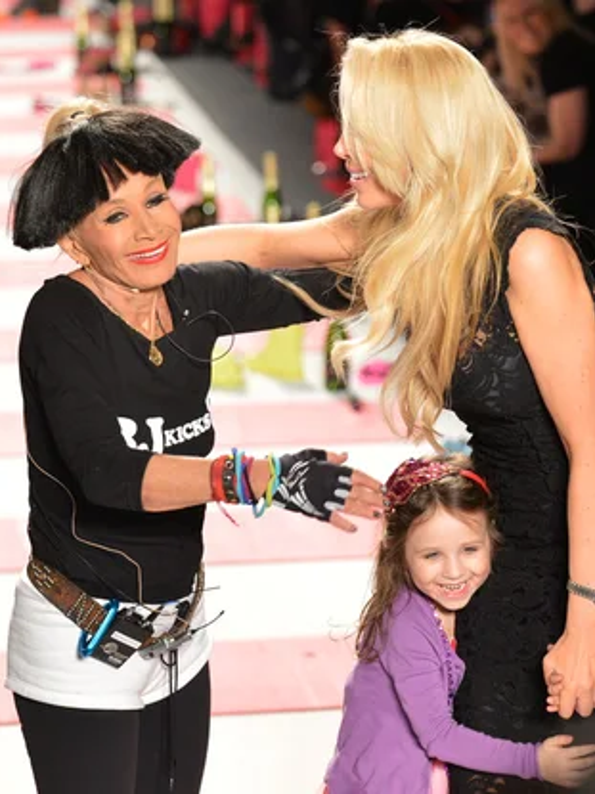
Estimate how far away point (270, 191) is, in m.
12.457
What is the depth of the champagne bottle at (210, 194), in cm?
1207.0
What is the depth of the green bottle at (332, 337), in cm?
564.5
